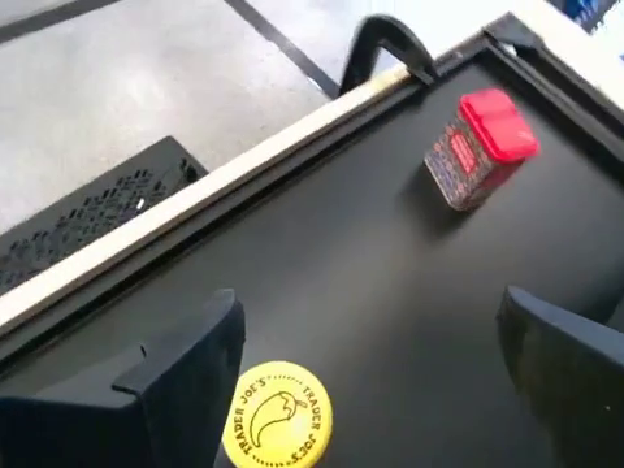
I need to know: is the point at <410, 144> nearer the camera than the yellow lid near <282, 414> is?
no
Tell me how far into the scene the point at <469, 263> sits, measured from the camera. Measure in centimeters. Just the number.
34.9
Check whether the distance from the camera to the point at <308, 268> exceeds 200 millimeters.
yes
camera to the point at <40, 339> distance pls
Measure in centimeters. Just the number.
27.1
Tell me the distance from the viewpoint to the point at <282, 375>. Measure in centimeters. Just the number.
18.1
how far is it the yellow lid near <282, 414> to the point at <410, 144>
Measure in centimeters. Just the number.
29.2
